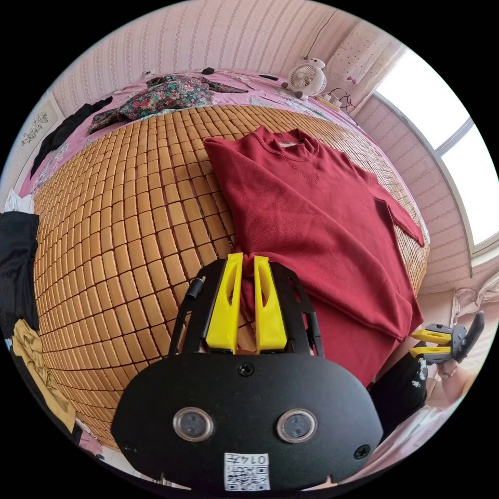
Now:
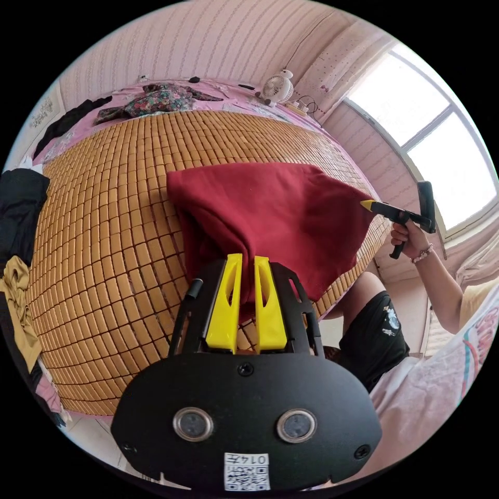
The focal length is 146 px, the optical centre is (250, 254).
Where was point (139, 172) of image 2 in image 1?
[142, 217]
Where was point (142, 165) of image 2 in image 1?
[145, 201]
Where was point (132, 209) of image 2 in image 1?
[142, 293]
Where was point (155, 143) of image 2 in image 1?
[162, 158]
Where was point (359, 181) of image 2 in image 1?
[404, 194]
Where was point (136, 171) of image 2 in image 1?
[137, 214]
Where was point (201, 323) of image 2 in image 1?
on the gripper
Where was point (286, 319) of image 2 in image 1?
on the gripper
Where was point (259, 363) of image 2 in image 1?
on the gripper
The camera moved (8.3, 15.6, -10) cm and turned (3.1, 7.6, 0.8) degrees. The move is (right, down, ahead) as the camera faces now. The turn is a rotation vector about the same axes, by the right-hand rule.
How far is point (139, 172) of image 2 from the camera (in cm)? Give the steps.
Match in image 1: (142, 217)
Lens distortion: too large to triangulate
Depth ≈ 26.4 cm
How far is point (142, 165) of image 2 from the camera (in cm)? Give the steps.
Match in image 1: (145, 201)
Lens distortion: too large to triangulate
Depth ≈ 27.2 cm
